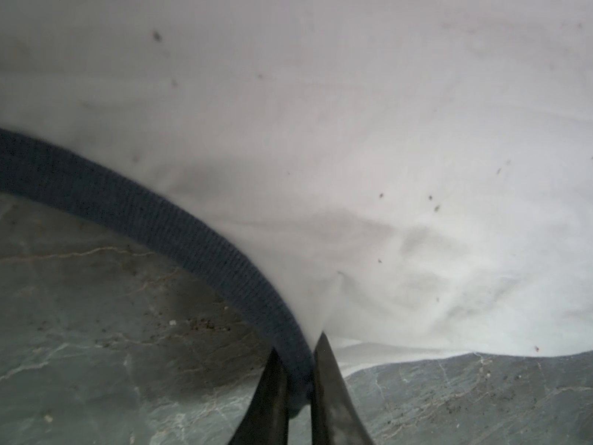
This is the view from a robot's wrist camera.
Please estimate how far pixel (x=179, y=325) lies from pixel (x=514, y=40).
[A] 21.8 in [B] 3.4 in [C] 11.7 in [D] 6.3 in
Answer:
D
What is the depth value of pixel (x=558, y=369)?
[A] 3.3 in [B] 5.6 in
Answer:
B
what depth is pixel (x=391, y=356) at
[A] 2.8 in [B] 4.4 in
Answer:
B
